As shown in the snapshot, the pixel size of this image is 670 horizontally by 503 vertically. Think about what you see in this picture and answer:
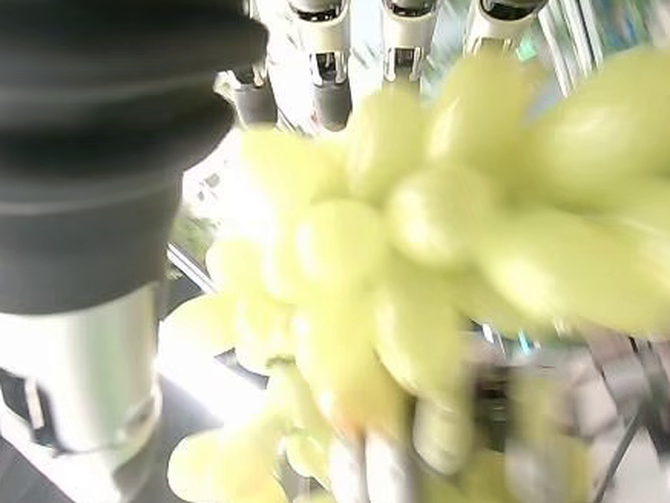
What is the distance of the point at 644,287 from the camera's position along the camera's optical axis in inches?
2.97

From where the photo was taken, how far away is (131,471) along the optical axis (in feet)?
0.348

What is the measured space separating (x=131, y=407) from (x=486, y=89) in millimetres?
87

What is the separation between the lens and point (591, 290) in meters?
0.077

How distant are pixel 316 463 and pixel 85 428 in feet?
0.218

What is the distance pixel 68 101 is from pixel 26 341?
4.2cm

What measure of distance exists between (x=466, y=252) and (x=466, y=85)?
0.100 ft

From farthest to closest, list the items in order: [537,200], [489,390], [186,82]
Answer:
[489,390], [537,200], [186,82]

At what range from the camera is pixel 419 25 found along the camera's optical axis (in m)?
0.134

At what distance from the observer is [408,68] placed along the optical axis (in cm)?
15.5

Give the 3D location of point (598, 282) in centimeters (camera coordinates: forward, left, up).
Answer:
(7.7, -4.2, -0.5)

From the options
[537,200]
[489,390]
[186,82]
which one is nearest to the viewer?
[186,82]

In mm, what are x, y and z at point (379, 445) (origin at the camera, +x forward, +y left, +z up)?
(111, -10, -44)

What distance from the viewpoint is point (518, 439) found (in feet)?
0.377

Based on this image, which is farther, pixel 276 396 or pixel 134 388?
pixel 276 396

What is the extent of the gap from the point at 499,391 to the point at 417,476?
2.8 centimetres

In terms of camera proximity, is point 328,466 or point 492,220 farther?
point 328,466

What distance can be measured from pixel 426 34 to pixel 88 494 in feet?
0.484

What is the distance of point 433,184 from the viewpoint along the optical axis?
0.285 feet

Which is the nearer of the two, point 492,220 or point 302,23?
point 492,220

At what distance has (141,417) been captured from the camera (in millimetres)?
98

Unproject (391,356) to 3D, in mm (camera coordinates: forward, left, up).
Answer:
(92, -11, -20)

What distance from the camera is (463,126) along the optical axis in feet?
0.286
